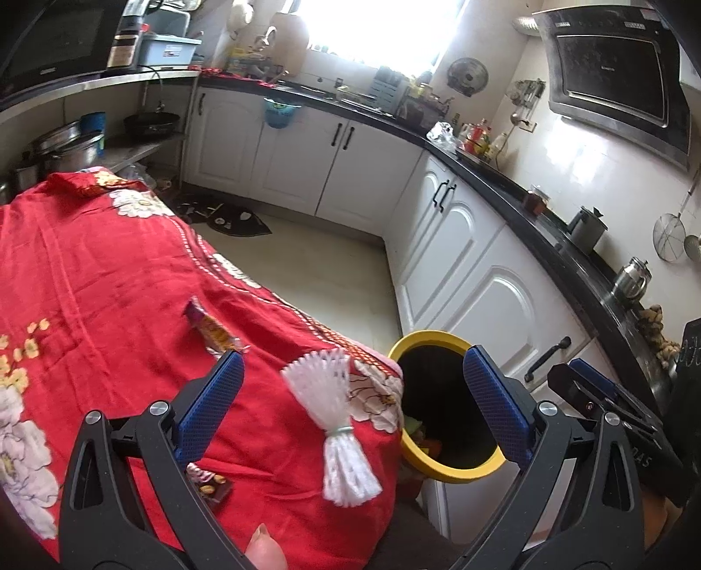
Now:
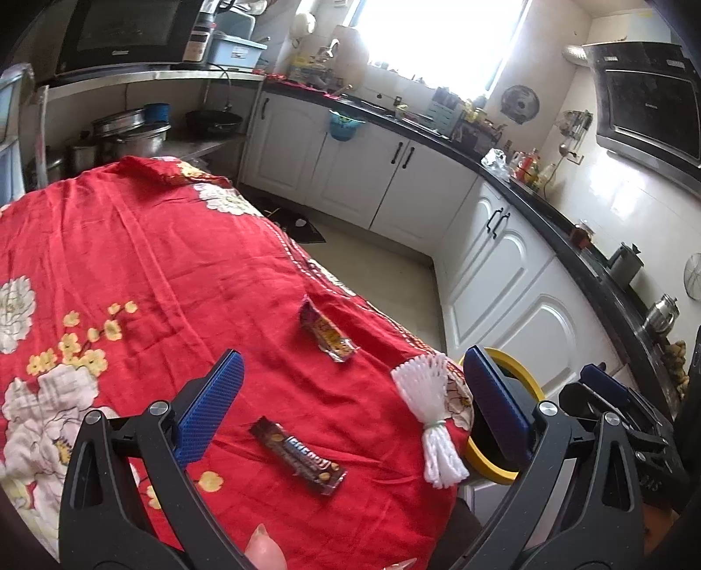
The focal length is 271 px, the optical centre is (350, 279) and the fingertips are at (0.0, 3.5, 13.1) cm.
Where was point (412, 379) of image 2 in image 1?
[305, 380]
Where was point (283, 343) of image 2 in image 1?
[170, 347]
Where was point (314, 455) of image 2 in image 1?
[194, 466]
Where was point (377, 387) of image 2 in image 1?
[270, 390]
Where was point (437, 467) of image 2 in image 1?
[336, 484]
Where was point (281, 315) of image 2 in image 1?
[171, 317]
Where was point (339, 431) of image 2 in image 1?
[224, 440]
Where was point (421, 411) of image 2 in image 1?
[319, 417]
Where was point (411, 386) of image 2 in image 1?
[304, 389]
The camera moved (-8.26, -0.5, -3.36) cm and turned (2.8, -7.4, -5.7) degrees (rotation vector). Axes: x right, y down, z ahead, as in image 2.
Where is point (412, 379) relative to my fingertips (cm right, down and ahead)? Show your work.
Same point in image 1: (305, 380)
Lens distortion: too large to triangulate
Depth ≈ 24.9 cm
Right of the camera ≈ 6.2 cm
Down from the camera ≈ 9.9 cm
From the fingertips = (right, down, depth) - fingertips = (6.2, 9.9, 24.9) - (0.0, 3.5, 13.1) = (6.2, 6.4, 11.8) cm
Would the fingertips close on that exact spot? no
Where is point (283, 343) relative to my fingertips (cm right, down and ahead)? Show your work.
Same point in image 1: (170, 347)
Lens distortion: too large to triangulate
Depth ≈ 26.2 cm
Right of the camera ≈ -6.7 cm
Down from the camera ≈ 6.6 cm
From the fingertips = (right, down, depth) - fingertips = (-6.7, 6.6, 26.2) - (0.0, 3.5, 13.1) = (-6.7, 3.1, 13.1) cm
Would the fingertips close on that exact spot? no
